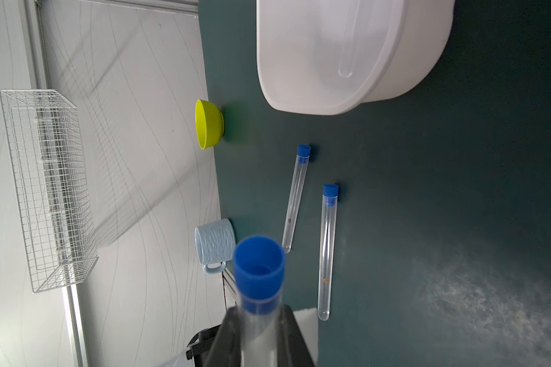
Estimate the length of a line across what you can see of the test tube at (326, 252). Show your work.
Actual span: about 16.6 cm
Edge pixels: (322, 320), (331, 184)
Apparent span = sqrt((331 - 322)^2 + (320 - 184)^2) = 136 px
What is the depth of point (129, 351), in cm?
67.0
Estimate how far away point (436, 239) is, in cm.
17.8
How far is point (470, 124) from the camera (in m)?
0.15
